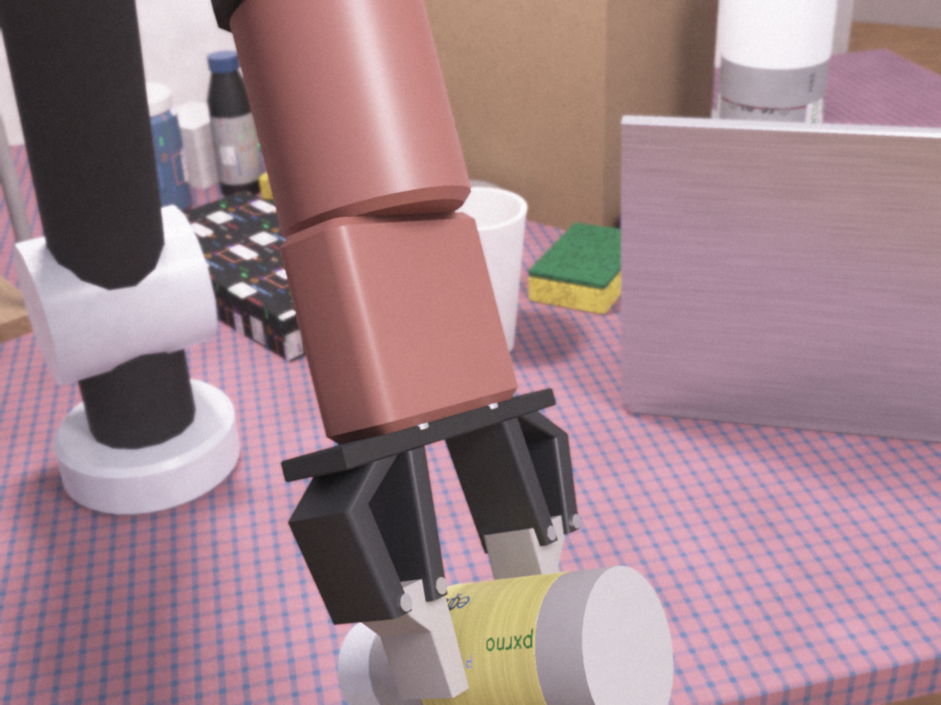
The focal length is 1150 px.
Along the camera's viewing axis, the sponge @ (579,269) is 90.6 cm out.
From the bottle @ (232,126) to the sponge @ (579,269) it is 39.8 cm.
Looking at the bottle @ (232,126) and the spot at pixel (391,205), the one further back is the bottle @ (232,126).
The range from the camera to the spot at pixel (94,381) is 68.2 cm.
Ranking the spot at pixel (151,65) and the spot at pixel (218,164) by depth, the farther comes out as the spot at pixel (151,65).
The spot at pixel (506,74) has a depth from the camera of 100.5 cm.
